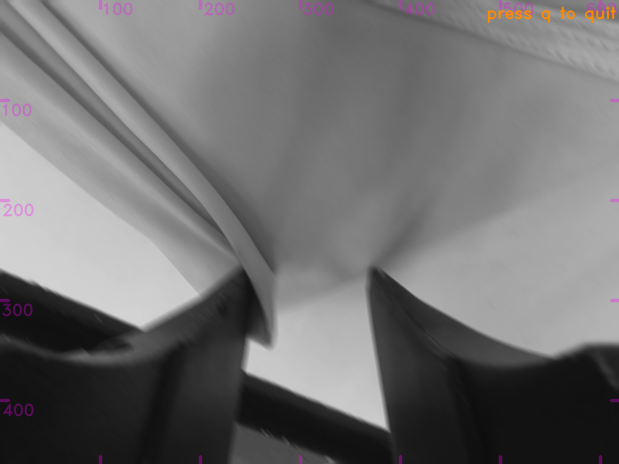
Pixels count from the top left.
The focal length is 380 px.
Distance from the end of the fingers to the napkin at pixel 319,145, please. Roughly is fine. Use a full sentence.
From the fingertips, the distance to the napkin at pixel 319,145 comes to 5 cm.
